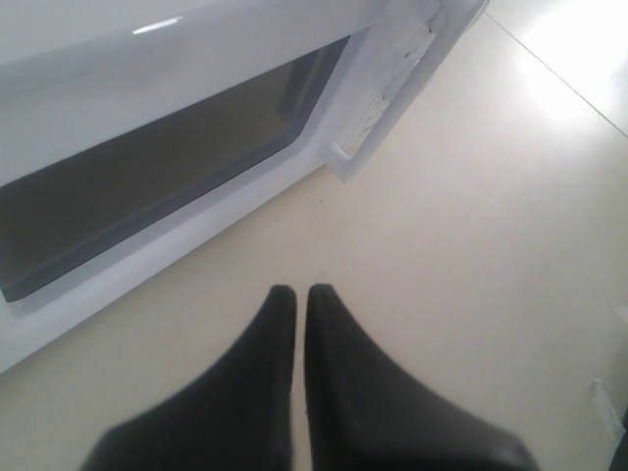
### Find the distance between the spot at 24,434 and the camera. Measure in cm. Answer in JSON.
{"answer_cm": 28.9}

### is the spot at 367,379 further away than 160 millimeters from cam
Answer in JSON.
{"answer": false}

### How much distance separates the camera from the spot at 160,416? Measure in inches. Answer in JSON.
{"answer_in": 2.5}

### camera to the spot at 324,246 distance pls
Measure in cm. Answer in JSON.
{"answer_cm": 41.7}

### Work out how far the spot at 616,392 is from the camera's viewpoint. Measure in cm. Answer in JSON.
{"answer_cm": 42.6}

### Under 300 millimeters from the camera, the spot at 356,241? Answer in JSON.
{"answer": false}

